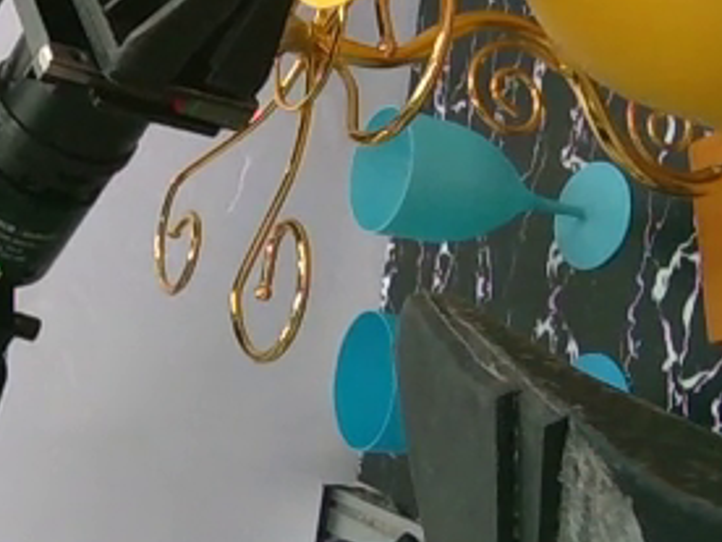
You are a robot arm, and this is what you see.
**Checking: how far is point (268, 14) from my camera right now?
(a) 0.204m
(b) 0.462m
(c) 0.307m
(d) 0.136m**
(c) 0.307m

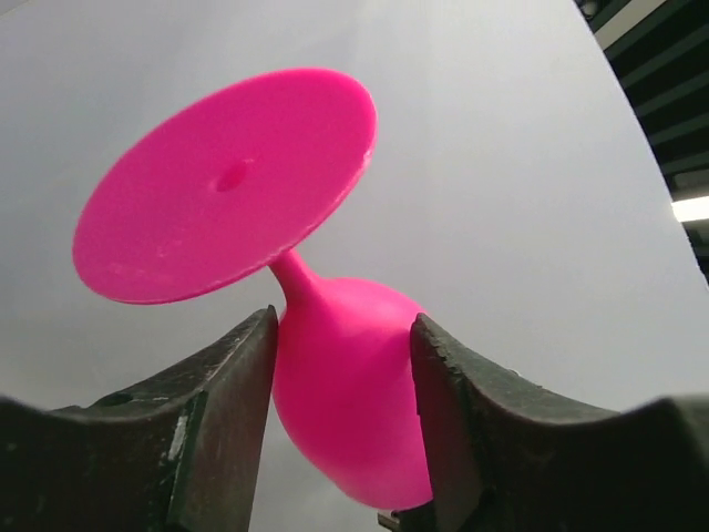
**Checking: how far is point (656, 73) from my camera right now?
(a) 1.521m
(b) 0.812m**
(a) 1.521m

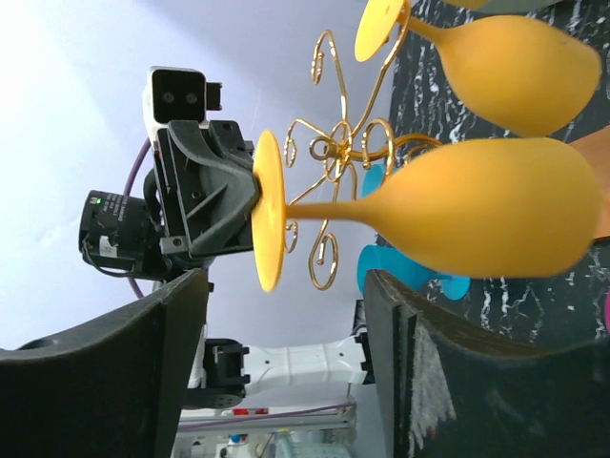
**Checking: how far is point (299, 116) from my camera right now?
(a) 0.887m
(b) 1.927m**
(a) 0.887m

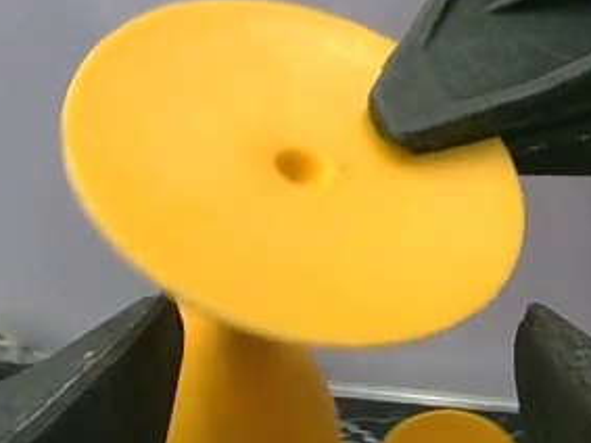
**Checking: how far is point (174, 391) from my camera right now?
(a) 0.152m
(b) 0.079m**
(a) 0.152m

